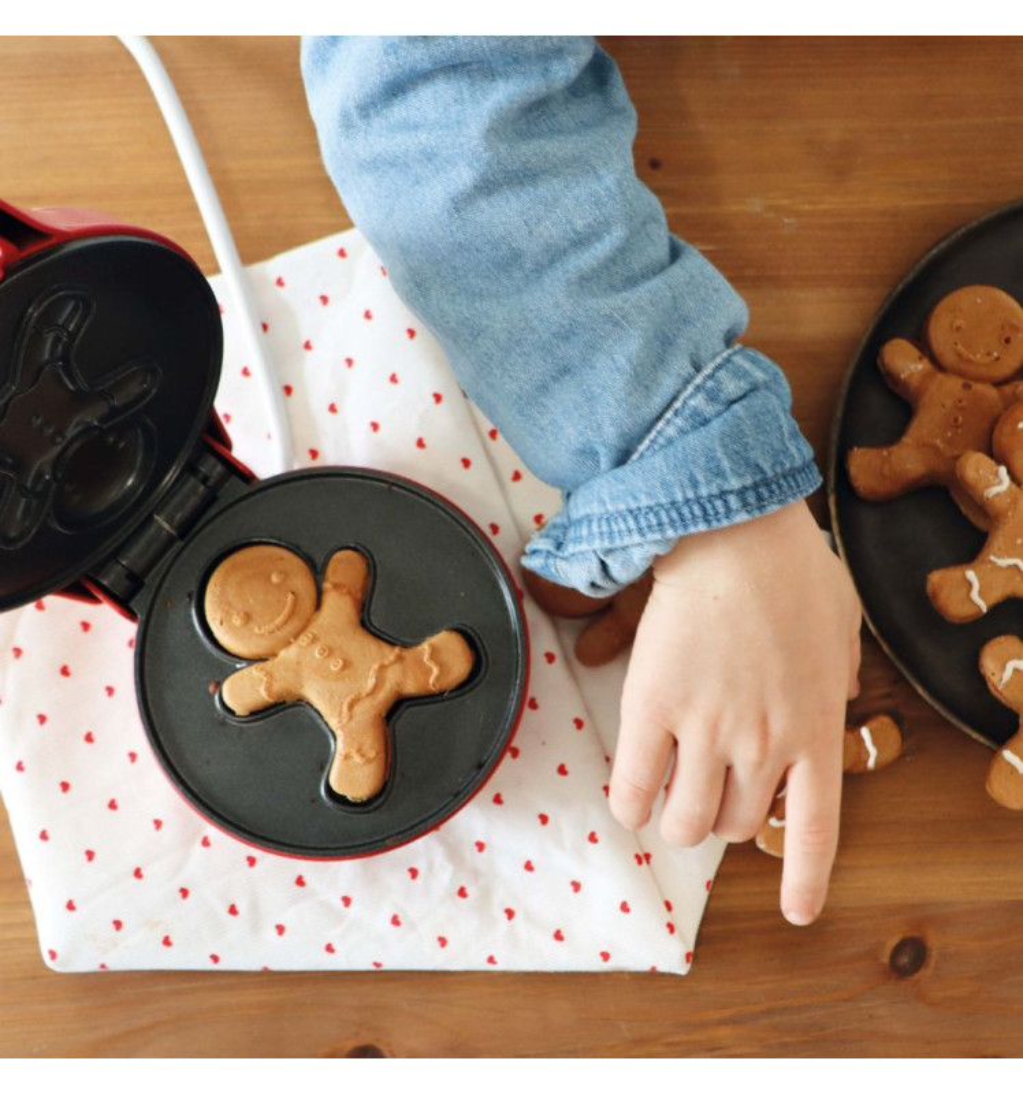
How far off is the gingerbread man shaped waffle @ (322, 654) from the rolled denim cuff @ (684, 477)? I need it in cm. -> 12.2
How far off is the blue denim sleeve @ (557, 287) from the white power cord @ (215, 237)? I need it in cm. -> 13.0
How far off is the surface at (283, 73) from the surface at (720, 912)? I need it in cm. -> 31.3
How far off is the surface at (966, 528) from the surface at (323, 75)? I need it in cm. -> 24.6
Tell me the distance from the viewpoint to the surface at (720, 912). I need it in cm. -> 50.4
